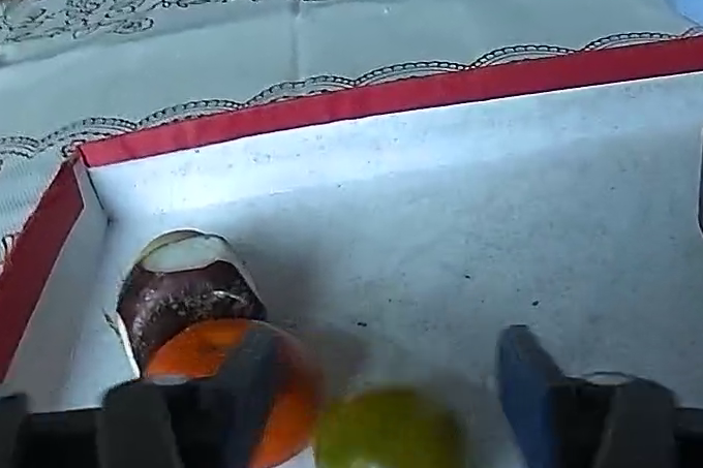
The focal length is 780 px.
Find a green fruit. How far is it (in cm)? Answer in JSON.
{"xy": [388, 446], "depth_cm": 15.4}
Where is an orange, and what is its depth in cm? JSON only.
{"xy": [192, 353], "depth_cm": 18.2}
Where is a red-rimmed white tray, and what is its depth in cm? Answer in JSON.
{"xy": [399, 222], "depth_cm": 26.0}
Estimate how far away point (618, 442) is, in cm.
8.3
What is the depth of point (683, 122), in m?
0.279
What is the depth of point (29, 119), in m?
0.378
